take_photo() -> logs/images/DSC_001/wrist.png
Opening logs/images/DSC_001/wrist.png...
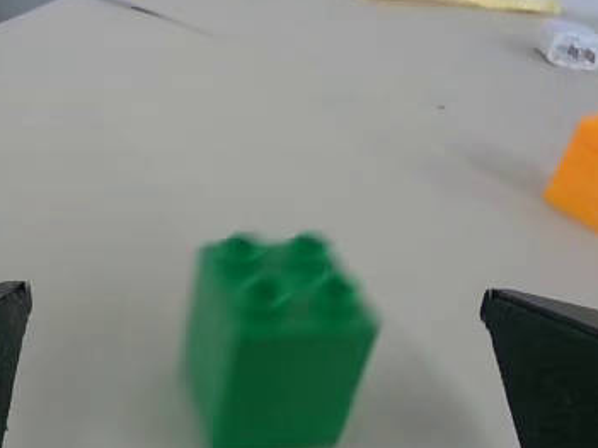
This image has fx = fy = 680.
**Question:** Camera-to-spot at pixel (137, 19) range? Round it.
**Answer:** 42 cm

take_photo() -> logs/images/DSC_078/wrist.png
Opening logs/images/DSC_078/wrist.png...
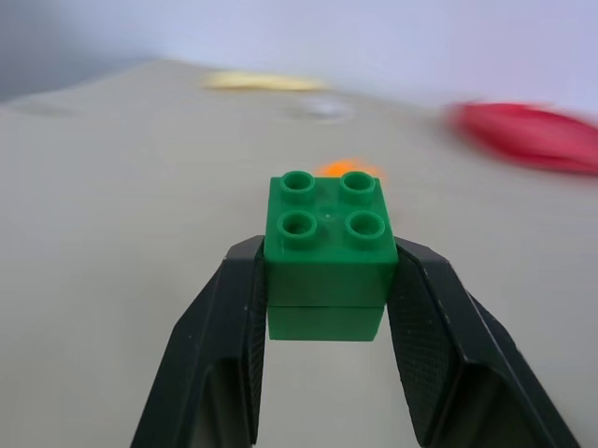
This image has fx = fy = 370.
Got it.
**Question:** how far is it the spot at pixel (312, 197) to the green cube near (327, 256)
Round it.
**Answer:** 2 cm

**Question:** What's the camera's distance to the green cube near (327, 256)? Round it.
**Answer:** 8 cm

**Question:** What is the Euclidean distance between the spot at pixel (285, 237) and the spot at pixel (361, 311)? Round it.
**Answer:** 3 cm

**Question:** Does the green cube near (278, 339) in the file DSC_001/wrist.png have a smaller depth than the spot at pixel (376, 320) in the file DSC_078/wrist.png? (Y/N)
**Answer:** N

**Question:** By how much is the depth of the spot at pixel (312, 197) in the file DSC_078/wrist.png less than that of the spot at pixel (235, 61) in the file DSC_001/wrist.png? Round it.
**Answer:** 28 cm

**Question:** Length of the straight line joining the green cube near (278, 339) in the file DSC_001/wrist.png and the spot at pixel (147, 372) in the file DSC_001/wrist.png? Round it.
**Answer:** 4 cm

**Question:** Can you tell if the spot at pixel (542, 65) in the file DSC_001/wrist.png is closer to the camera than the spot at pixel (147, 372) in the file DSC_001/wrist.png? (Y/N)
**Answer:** N

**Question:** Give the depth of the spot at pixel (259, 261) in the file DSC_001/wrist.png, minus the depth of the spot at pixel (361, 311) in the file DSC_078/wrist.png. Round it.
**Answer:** 4 cm

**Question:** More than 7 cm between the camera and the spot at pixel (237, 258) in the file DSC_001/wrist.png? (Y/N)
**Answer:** Y

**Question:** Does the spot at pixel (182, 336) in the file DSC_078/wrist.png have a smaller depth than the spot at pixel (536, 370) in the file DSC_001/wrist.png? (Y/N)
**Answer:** Y

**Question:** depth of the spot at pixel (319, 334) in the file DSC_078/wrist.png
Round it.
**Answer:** 10 cm

